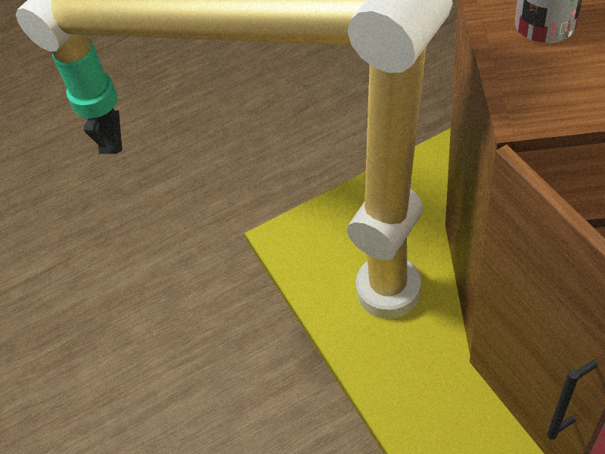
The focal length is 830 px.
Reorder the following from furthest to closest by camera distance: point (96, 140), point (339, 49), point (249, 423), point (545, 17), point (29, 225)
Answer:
point (339, 49)
point (29, 225)
point (249, 423)
point (96, 140)
point (545, 17)

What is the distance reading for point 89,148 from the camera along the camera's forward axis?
2676 mm

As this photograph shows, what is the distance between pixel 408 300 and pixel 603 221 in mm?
363

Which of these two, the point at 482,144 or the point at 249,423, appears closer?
the point at 482,144

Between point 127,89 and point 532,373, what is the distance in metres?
2.100

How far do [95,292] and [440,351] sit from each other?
1376 mm

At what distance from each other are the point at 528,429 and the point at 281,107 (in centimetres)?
174.0

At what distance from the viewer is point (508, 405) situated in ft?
3.760

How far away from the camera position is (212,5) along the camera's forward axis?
958mm

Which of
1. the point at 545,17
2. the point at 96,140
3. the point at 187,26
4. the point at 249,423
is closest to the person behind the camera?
the point at 545,17

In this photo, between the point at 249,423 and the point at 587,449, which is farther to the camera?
the point at 249,423

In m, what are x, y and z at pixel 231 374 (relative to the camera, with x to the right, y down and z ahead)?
(-0.185, 0.381, 2.159)

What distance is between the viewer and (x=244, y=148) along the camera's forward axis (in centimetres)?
260.5

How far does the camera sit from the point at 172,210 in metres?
2.492

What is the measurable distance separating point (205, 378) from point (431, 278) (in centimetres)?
102.3

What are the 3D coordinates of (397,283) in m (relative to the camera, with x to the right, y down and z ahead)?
(0.139, 0.083, 1.221)

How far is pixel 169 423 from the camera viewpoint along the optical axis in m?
2.098

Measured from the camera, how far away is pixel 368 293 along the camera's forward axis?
4.105 ft

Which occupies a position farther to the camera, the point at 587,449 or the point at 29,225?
the point at 29,225

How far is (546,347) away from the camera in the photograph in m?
0.945

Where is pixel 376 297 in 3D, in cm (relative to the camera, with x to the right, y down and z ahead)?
(11.0, 10.6, 124.6)

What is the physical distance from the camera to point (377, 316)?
1.261 m

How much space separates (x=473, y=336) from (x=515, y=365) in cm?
9.5
